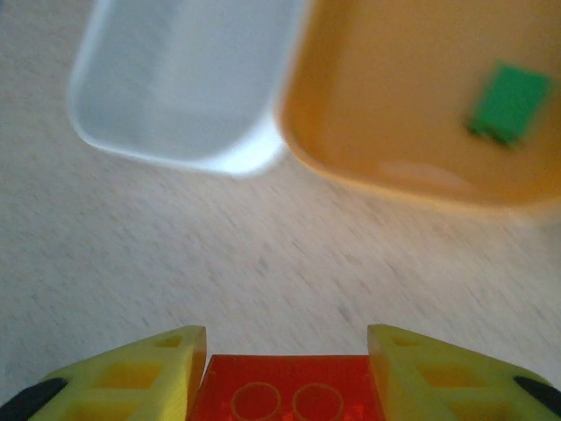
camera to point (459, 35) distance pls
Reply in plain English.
I'd estimate 22.2cm.

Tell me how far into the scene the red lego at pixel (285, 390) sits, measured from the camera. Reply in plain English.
Its depth is about 8.0cm.

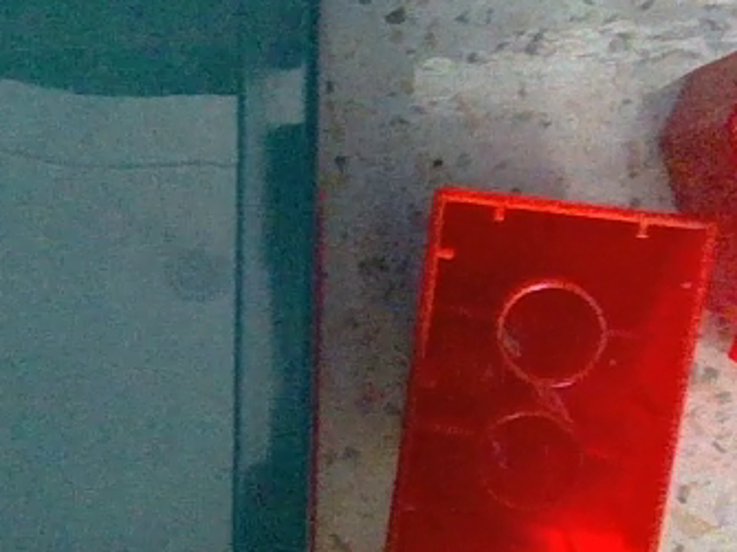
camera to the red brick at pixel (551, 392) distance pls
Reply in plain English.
I'd estimate 10.7cm.

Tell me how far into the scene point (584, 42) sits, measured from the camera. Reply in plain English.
Its depth is about 12.4cm.

